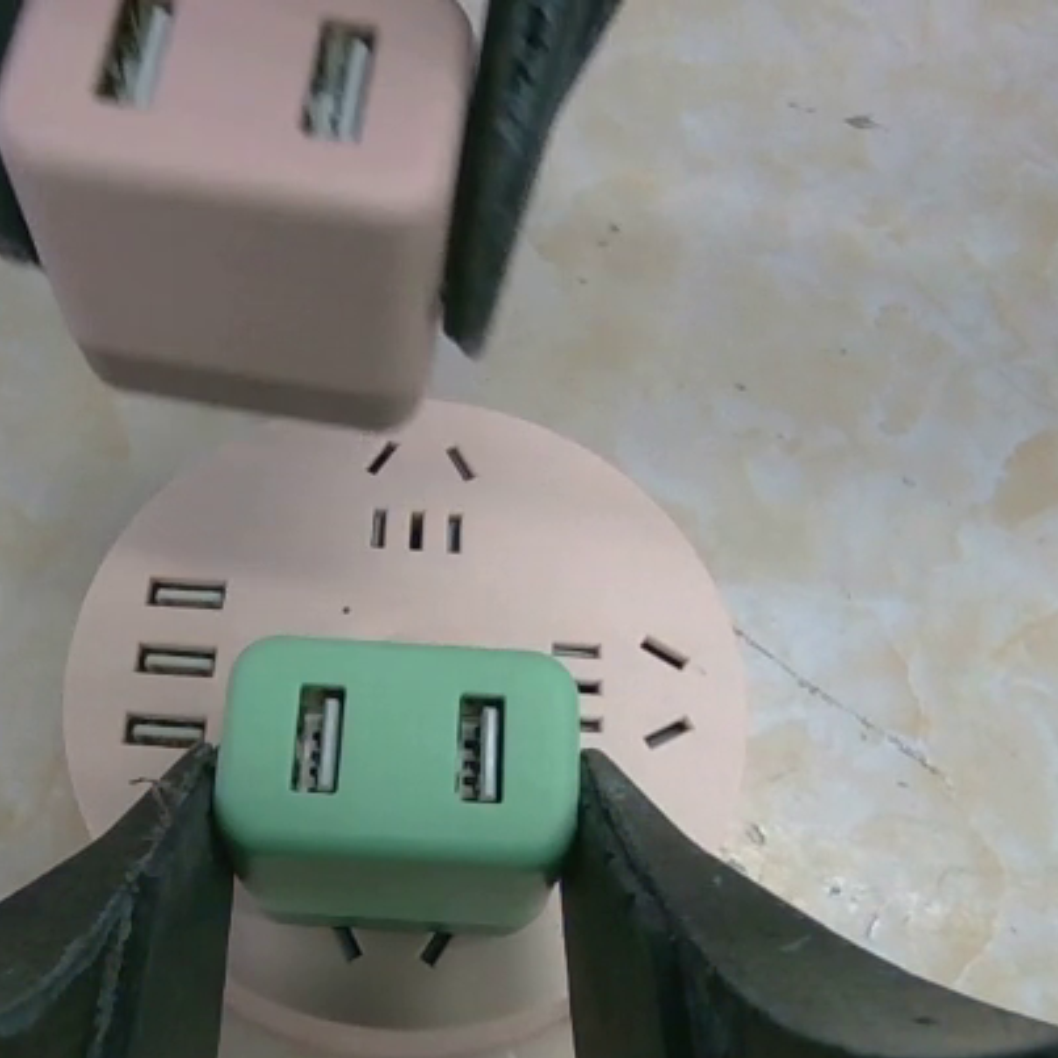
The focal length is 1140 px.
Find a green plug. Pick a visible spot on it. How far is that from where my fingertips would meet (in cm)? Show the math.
Where the fingertips would meet: pixel (399, 777), depth ~ 14.9 cm
Green plug: pixel (400, 749), depth ~ 12.4 cm
Ahead = object depth - fingertip depth = 12.4 - 14.9 = -2.5 cm
Right of the fingertips ~ 0.0 cm
Down from the fingertips ~ -0.6 cm
Straight-line distance = sqrt(ahead**2 + right**2 + down**2) = sqrt((-2.5)**2 + 0.0**2 + (-0.6)**2) = 2.6 cm
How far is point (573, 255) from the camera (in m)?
0.259
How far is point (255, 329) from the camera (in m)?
0.111
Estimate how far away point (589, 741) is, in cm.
17.5
